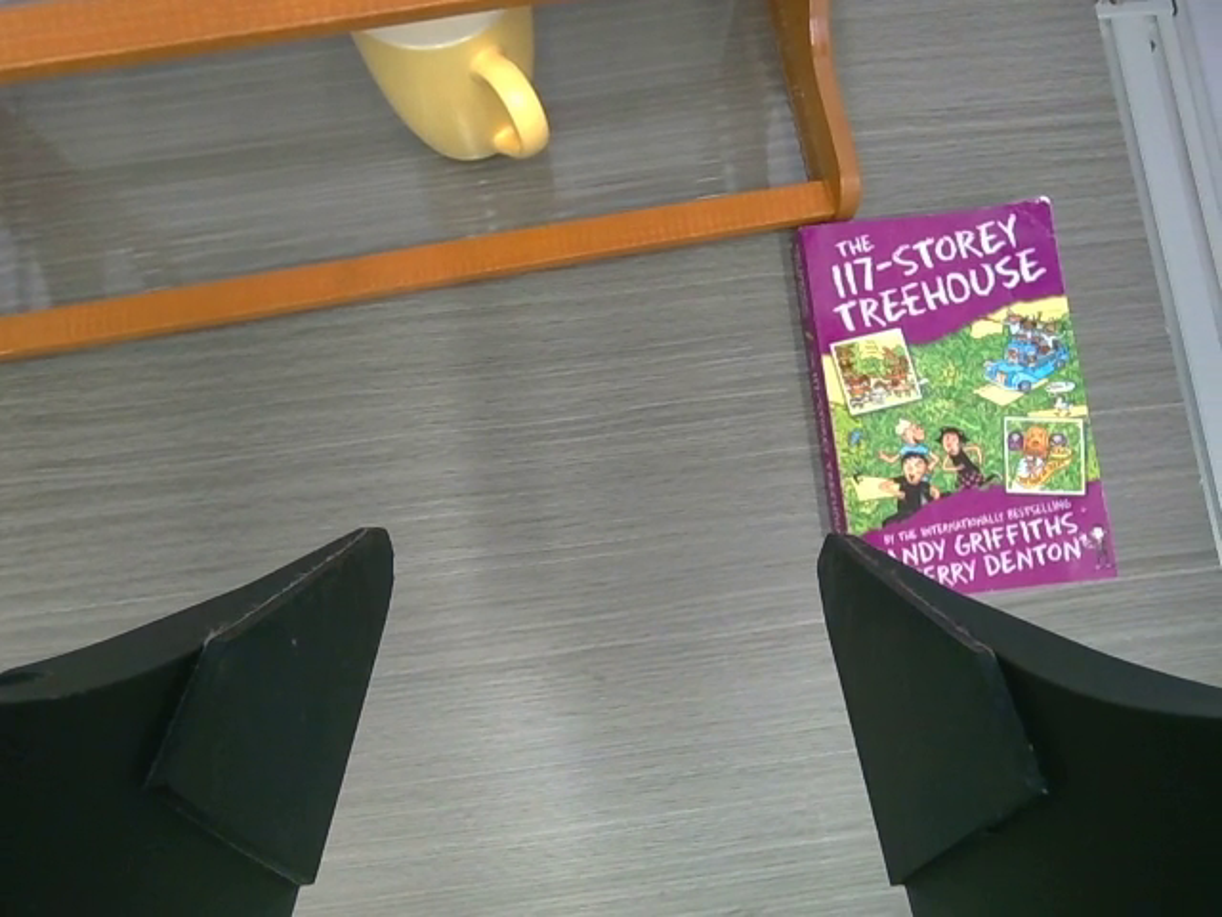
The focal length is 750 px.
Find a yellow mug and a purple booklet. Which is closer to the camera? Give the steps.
Yellow mug: at (451, 75), depth ≈ 30.9 cm
Purple booklet: at (961, 459), depth ≈ 36.8 cm
Compare the depths: 30.9 < 36.8
Closer to the camera: yellow mug
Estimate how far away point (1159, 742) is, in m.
0.057
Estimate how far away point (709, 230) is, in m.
0.385
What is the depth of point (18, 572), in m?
0.370
